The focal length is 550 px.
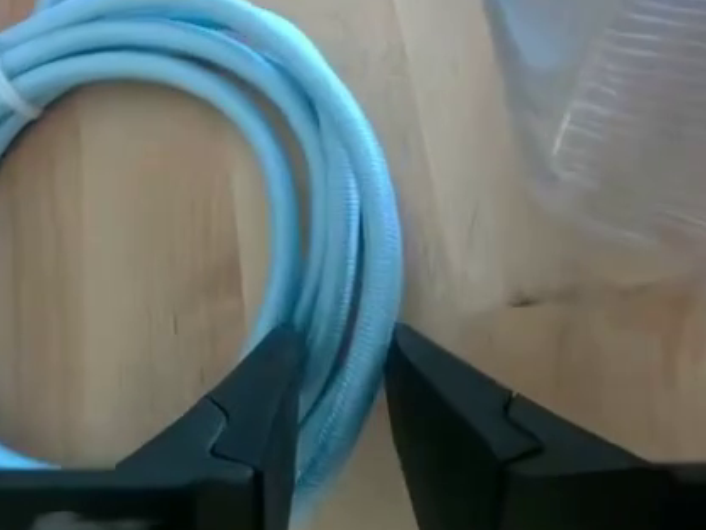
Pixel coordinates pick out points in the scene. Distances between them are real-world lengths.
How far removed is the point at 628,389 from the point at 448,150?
0.05 m

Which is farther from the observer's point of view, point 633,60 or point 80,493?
point 633,60

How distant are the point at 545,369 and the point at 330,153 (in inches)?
2.14

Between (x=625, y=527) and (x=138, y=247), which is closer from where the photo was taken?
(x=625, y=527)

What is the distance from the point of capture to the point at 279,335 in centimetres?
9.7

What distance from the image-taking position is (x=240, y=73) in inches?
4.52

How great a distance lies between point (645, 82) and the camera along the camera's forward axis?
9.9 centimetres

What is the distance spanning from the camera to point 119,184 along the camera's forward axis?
0.12 metres

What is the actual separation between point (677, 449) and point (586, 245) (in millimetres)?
35

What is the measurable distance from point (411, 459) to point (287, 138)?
6.7cm

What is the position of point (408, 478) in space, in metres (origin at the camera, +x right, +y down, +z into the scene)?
(0.009, 0.035, 0.094)

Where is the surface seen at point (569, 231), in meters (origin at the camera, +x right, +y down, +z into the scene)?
(0.038, -0.006, 0.102)

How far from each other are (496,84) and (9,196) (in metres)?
0.12

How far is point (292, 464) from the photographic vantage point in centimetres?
8.4

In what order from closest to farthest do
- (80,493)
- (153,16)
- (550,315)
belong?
(80,493) < (550,315) < (153,16)

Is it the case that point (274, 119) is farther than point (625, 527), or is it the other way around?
point (274, 119)

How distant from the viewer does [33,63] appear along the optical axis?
124mm

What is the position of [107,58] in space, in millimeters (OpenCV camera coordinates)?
(-56, -47, 121)

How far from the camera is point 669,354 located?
0.309 feet

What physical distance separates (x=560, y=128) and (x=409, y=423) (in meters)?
0.06

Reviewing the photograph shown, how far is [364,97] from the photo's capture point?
0.378ft

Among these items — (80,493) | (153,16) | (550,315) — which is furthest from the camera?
(153,16)

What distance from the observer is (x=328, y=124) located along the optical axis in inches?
4.22
